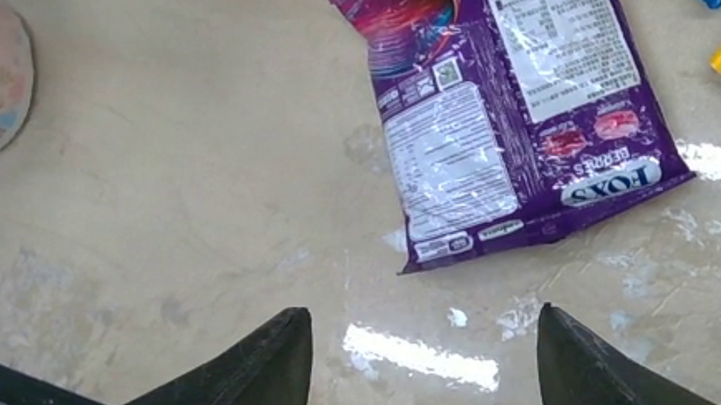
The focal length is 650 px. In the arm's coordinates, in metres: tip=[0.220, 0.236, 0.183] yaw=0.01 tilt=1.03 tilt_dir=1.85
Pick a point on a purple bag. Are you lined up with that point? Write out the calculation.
Purple bag: at (526, 133)
Spot straight below the gripper: (573, 314)
Offset right in the image ≈ -0.013 m
Offset up in the image ≈ 0.080 m
Image right, in the arm's axes = (cos(yaw), sin(yaw)) = (cos(0.01), sin(0.01)) = (1.000, 0.010)
Image up, in the arm's axes = (-sin(yaw), cos(yaw)) = (-0.010, 1.000)
Move = offset right · image right + offset up · image up = -0.013 · (1.000, 0.010) + 0.080 · (-0.010, 1.000) = (-0.014, 0.080) m
New position = tip + move = (0.220, 0.236) + (-0.014, 0.080) = (0.206, 0.316) m
Length of the move = √((-0.014)² + 0.080²) = 0.081 m
Lined up (within 0.02 m)? 0.081 ≥ 0.02, so no
